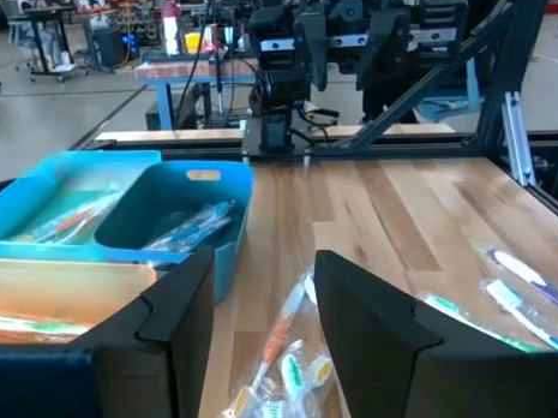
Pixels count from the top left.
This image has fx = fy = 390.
**Check the distance from my fingertips to the dark blue bin at (x=178, y=185). Give it in meters. Return JSON.**
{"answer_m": 0.440}

